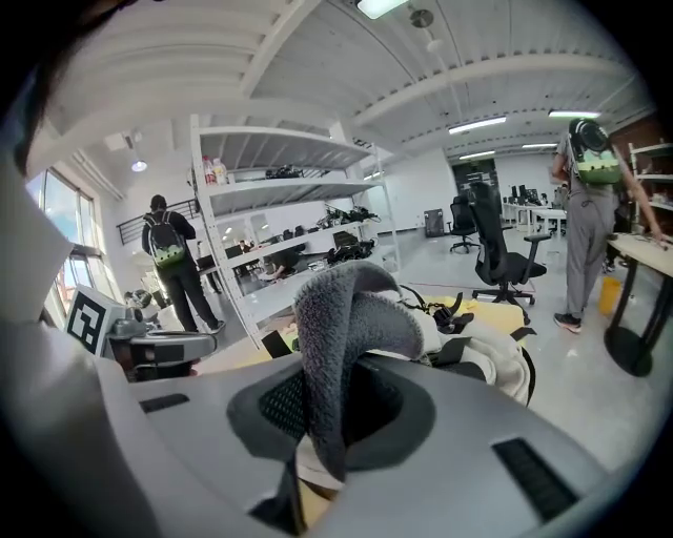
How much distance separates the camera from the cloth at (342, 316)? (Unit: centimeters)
7.4 centimeters
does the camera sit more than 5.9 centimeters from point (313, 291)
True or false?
True
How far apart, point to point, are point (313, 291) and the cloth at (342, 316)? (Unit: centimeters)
1.8 centimeters
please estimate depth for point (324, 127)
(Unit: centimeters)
199.8 centimeters
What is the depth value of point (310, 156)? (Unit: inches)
58.3 inches
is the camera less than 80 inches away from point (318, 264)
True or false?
True
